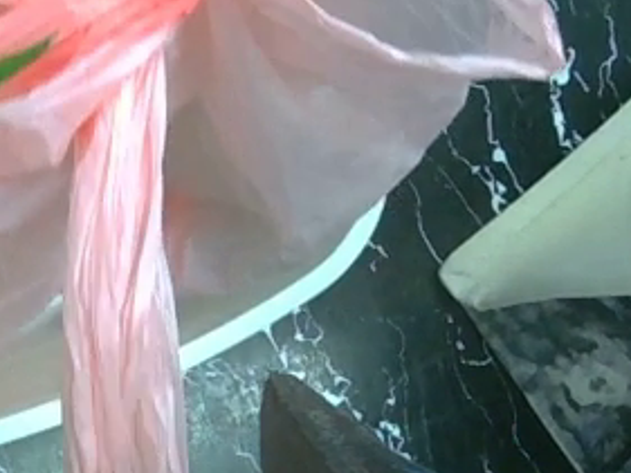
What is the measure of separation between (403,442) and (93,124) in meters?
0.315

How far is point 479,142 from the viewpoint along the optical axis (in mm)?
487

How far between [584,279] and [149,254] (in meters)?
0.285

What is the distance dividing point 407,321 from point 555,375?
0.253 feet

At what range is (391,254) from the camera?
45.9cm

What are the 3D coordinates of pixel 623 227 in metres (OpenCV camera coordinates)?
(0.131, -0.003, 0.459)

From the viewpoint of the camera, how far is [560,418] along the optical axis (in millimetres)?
487

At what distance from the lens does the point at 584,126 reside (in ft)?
1.696

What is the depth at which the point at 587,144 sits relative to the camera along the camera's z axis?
20.11 inches

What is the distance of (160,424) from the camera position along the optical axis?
0.163 metres

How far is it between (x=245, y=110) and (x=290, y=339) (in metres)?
0.240

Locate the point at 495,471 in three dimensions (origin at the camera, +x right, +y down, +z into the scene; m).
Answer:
(0.081, 0.111, 0.475)

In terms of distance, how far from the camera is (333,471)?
104 mm

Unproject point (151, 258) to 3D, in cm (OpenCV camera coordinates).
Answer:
(-2.9, 0.4, 16.7)

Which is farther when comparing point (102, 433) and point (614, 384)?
point (614, 384)

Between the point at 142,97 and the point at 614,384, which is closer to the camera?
the point at 142,97

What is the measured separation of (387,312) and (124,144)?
0.977 ft

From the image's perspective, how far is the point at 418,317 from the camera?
0.463 m

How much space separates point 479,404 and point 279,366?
0.340 ft

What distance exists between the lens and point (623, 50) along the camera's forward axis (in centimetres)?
53.3
